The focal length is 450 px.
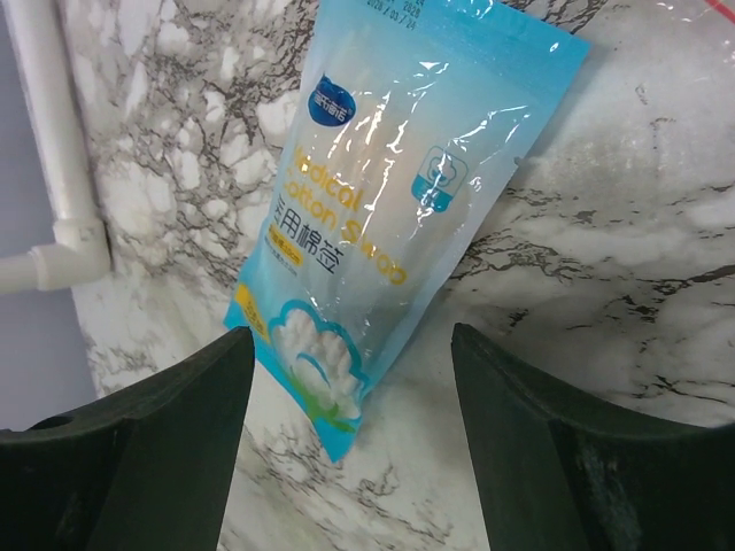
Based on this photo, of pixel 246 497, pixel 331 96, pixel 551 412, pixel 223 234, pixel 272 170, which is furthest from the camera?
pixel 246 497

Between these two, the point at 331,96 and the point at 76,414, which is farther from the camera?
the point at 331,96

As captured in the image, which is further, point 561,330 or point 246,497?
point 246,497

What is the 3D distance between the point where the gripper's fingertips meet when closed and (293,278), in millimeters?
45

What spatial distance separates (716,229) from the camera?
0.101 meters

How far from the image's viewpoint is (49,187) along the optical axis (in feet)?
1.094

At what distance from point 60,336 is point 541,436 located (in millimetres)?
567

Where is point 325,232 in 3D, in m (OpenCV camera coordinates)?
(-0.017, -0.017, 0.167)

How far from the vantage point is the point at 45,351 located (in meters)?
0.487

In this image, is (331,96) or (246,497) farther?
(246,497)

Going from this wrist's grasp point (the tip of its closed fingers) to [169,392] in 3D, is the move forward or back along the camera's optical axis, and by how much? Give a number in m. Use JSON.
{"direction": "back", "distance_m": 0.058}

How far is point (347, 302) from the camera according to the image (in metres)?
0.167

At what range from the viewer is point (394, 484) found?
191 mm

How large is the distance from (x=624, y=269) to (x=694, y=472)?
3.25 inches

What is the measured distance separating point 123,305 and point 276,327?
231mm

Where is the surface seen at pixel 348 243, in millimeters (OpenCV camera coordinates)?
(-8, -12, 162)

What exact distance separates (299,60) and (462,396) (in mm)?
140

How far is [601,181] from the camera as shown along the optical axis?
0.114 metres

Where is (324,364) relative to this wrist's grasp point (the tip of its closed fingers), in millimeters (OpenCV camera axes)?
(-13, 15, 34)

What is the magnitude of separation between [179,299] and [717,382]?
27.8 cm

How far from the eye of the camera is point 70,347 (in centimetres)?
50.4

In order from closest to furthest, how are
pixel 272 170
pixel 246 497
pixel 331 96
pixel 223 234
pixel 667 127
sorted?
pixel 667 127
pixel 331 96
pixel 272 170
pixel 223 234
pixel 246 497

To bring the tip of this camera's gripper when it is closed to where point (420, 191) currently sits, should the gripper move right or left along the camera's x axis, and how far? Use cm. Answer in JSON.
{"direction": "right", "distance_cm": 2.2}

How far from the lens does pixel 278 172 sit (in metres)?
0.184

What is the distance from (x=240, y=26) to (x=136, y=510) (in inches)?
7.61

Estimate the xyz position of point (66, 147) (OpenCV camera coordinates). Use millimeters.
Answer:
(-225, -96, 329)

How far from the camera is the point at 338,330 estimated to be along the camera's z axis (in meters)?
0.173
